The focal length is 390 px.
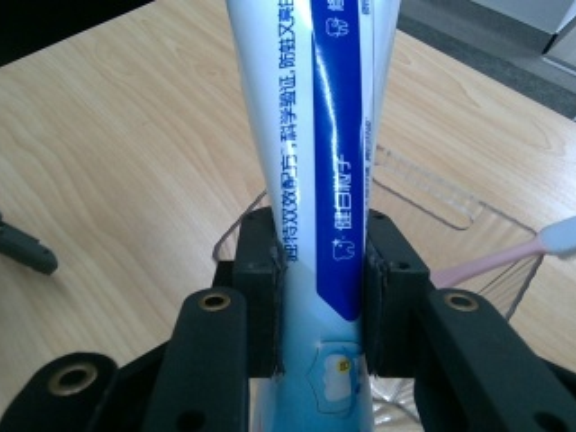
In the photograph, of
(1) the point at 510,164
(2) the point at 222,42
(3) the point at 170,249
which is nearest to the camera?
(3) the point at 170,249

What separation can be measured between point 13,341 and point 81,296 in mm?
48

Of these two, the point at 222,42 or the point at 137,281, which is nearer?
the point at 137,281

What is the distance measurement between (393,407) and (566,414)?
198 mm

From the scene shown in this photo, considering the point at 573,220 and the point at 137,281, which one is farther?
the point at 137,281

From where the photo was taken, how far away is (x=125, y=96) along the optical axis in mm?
380

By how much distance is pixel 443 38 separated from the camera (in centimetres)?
146.0

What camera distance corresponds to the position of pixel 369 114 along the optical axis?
0.08 m

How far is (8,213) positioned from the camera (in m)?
0.30

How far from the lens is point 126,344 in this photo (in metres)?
0.25

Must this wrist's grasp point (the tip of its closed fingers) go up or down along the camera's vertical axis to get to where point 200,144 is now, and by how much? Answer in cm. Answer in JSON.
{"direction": "up", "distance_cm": 6.9}

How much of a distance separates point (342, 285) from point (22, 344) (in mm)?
258

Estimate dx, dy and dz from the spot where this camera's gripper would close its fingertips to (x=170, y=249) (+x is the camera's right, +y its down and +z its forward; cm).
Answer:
(-9.3, 1.8, 17.4)

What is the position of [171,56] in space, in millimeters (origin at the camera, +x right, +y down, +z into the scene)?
(-124, -170, 414)

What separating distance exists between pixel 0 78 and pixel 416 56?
1.430 ft

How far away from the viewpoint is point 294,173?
76mm

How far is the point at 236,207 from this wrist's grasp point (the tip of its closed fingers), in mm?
201

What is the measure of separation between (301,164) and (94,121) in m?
0.35

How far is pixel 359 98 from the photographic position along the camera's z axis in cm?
7.6

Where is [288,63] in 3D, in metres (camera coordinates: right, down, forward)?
(0.000, -0.029, 0.074)

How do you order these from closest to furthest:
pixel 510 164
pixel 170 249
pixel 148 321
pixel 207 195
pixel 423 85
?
1. pixel 148 321
2. pixel 170 249
3. pixel 207 195
4. pixel 510 164
5. pixel 423 85

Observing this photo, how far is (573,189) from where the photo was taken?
12.55 inches

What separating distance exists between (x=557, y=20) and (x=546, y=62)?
130mm

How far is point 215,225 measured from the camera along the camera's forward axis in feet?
0.98

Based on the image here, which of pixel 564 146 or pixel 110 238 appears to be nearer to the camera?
pixel 110 238

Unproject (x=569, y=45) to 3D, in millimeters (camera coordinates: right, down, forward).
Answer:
(1007, -609, 1414)

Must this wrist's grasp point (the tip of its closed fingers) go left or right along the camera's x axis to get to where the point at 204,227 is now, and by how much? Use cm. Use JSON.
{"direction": "left", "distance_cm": 7.0}
